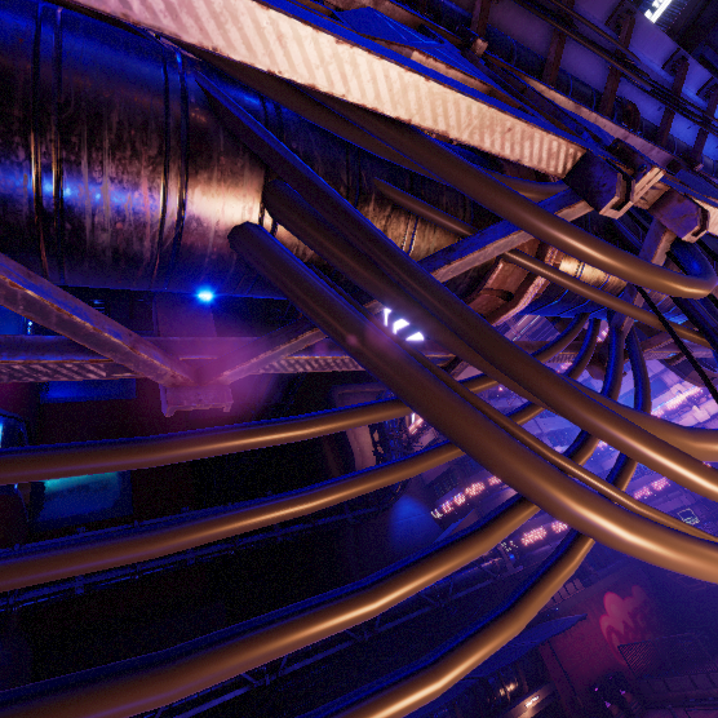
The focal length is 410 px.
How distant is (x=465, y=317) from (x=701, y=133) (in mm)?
10382

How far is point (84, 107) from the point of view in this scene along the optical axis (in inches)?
64.4

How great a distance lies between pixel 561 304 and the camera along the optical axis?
13.8 ft

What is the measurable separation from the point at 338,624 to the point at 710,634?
4175 centimetres

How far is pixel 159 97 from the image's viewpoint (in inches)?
70.9

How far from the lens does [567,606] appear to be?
28.2 meters

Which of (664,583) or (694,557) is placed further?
(664,583)

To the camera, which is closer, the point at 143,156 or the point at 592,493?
the point at 143,156

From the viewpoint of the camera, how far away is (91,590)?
67.8 ft

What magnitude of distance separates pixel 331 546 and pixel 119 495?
18.5 meters

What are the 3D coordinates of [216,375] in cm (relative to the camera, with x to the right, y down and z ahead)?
(-89, 10, 253)

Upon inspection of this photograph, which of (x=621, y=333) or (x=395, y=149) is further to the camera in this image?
(x=621, y=333)

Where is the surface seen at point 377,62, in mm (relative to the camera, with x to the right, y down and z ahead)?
(71, -1166, 1584)

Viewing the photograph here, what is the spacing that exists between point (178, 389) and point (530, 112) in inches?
112

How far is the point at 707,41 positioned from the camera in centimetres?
806

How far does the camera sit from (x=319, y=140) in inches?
89.2

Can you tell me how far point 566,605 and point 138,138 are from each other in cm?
3459

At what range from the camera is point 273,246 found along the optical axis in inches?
82.7

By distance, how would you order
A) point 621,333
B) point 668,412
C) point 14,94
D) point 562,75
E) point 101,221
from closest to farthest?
point 14,94, point 101,221, point 621,333, point 562,75, point 668,412

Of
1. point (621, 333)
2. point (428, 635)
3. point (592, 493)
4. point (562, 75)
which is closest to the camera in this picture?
point (592, 493)

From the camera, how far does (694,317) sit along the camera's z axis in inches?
127

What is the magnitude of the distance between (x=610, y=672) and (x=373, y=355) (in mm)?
34820

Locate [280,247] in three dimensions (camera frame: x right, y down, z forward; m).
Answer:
(-0.41, -0.59, 2.13)
